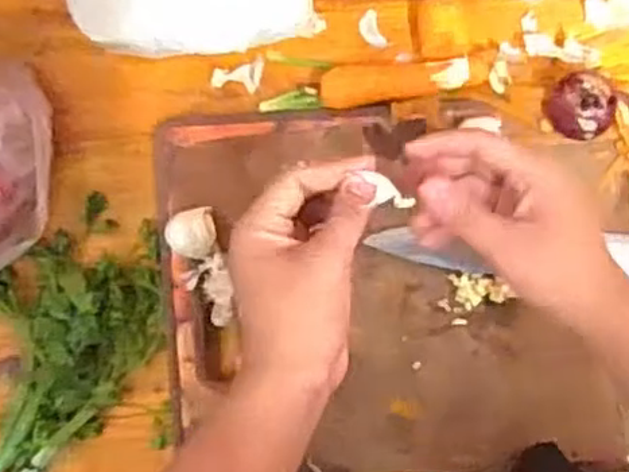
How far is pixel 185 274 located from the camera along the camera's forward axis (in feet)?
2.136

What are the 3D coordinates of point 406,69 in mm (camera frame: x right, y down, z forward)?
(72, -128, 633)

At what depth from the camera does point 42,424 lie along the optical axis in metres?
0.664

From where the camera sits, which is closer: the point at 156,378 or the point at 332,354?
the point at 332,354

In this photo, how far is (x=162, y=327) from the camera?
66.2 cm

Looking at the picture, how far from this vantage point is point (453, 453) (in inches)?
25.28

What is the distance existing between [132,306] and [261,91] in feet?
0.628

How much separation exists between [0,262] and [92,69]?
158 mm

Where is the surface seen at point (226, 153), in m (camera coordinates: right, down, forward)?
(-0.063, -0.063, 0.655)

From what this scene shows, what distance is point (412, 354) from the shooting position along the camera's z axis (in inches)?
25.12

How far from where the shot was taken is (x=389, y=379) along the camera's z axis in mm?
643

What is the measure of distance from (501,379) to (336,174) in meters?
0.248

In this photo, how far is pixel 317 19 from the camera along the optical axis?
2.175 feet

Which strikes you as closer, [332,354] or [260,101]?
[332,354]

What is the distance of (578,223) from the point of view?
43.5 cm

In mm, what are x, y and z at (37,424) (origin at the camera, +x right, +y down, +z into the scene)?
(-197, 138, 664)

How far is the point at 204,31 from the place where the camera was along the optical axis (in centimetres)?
59.6

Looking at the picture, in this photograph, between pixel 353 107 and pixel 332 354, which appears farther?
pixel 353 107

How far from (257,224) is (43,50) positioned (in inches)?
11.80

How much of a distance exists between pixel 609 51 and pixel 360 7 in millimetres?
203

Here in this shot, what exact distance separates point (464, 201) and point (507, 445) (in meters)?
0.272
